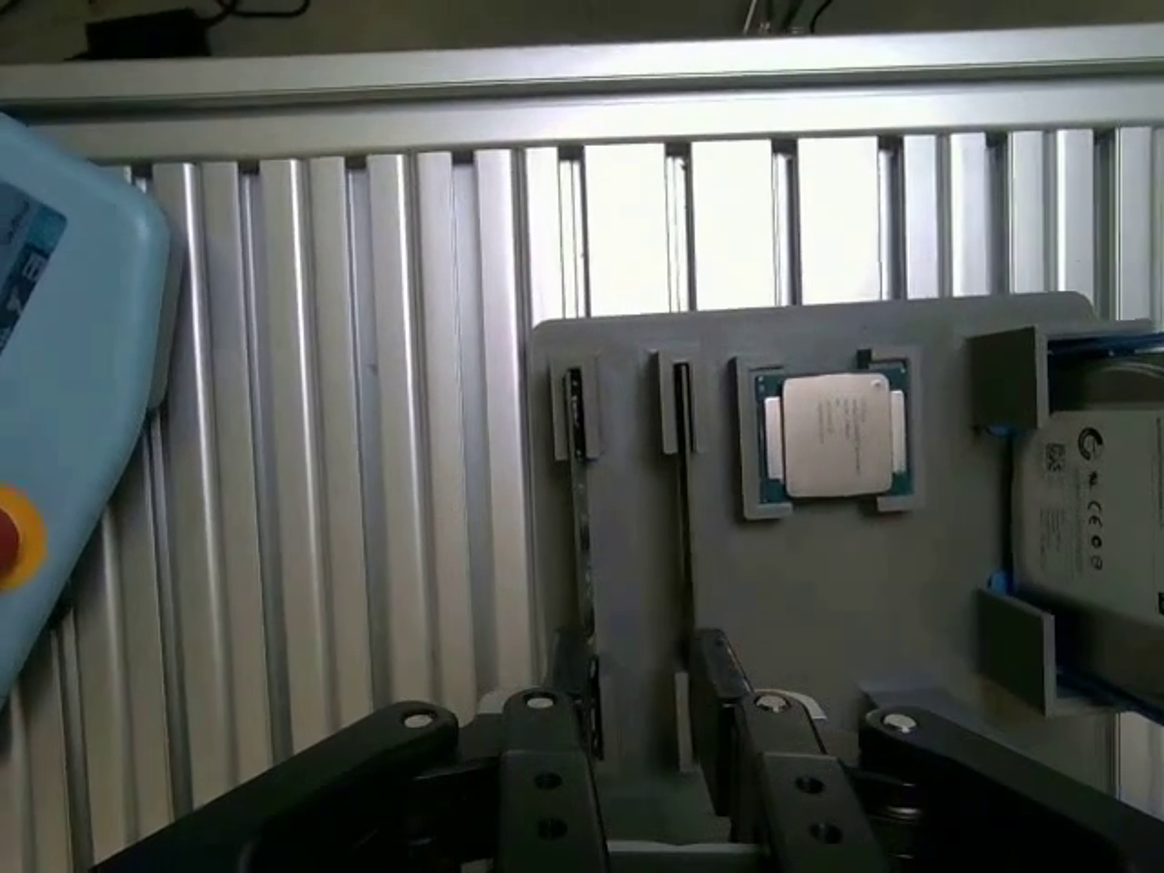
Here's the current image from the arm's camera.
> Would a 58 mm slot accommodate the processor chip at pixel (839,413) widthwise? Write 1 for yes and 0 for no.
1
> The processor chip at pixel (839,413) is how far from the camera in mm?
About 248 mm.
